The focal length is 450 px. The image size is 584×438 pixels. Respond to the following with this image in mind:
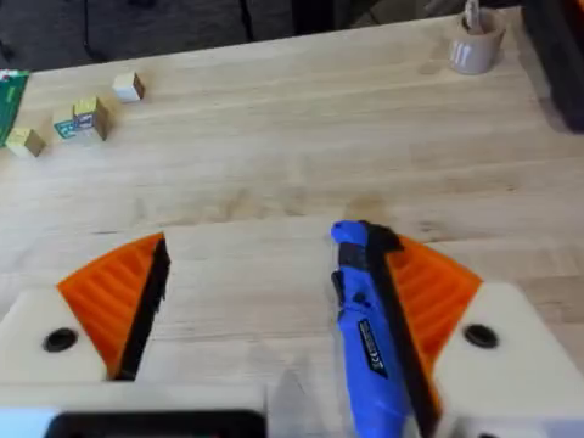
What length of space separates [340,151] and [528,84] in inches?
9.75

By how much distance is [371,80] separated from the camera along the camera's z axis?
0.600 m

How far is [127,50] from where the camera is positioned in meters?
1.843

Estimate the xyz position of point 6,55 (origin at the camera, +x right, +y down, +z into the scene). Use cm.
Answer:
(-129.4, -74.4, 191.6)

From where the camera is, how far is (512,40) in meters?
0.609

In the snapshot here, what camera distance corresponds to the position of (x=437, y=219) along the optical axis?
1.610 ft

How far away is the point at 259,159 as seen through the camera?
1.820 feet

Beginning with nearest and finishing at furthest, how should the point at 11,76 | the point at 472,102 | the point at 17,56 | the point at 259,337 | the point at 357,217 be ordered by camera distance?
the point at 259,337, the point at 357,217, the point at 472,102, the point at 11,76, the point at 17,56

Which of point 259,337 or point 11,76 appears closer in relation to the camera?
point 259,337

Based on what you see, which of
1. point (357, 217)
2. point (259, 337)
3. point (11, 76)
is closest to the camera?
point (259, 337)

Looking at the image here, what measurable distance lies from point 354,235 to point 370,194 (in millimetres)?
84

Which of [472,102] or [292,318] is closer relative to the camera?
[292,318]

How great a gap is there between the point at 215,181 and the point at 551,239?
1.209 feet

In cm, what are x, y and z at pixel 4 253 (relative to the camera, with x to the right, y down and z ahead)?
(-35.5, 4.3, 52.4)

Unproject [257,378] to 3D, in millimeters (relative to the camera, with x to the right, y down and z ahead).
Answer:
(-34, 153, 426)

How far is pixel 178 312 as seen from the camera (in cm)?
46.5

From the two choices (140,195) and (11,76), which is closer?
(140,195)

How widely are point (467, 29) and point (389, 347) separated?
1.314 ft

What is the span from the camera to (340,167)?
21.15 inches

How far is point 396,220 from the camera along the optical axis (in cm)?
49.5

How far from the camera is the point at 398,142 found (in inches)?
21.48

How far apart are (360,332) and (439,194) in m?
0.197

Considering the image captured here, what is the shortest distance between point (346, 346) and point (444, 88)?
0.364 m
